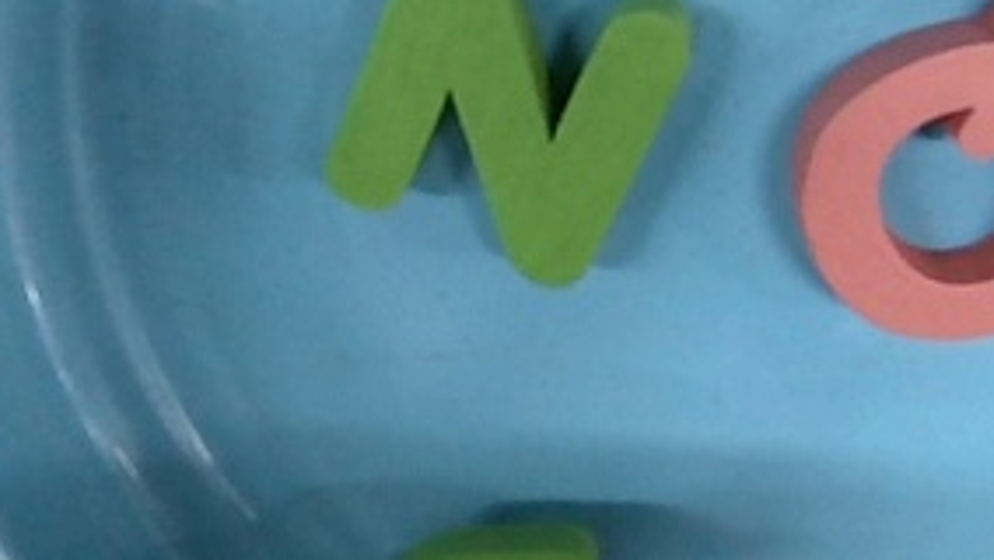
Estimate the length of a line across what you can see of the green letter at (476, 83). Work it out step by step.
Real span ≈ 2.9 cm
Endpoints: (375, 38), (643, 157)
Span in pixels = √((643 − 375)² + (157 − 38)²) = 293 px
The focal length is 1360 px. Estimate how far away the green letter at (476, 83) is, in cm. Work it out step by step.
Distance = focal length × real span ÷ span in pixels = 1360 × 2.9 ÷ 293 = 13.5 cm
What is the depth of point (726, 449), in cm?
15.5
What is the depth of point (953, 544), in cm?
15.7
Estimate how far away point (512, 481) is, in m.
0.156
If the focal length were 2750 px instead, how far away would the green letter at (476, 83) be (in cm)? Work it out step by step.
Distance = focal length × real span ÷ span in pixels = 2750 × 2.9 ÷ 293 = 27.2 cm
